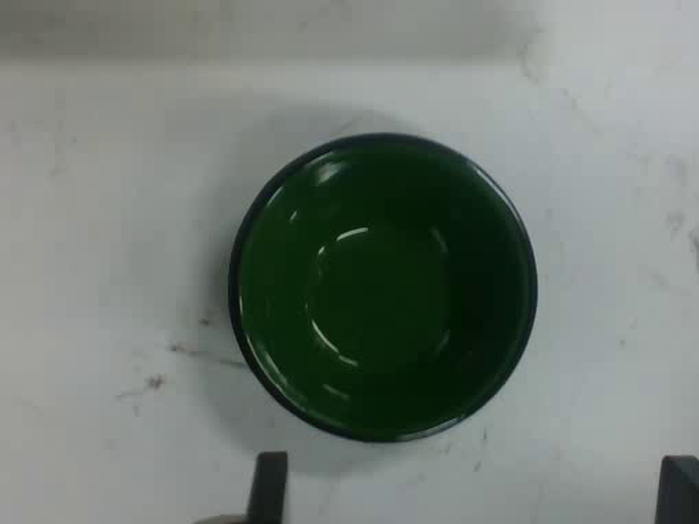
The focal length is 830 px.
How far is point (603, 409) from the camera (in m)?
0.48
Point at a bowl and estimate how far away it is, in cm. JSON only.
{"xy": [385, 284], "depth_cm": 47.3}
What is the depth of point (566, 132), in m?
0.49
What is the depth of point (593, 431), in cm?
48.4
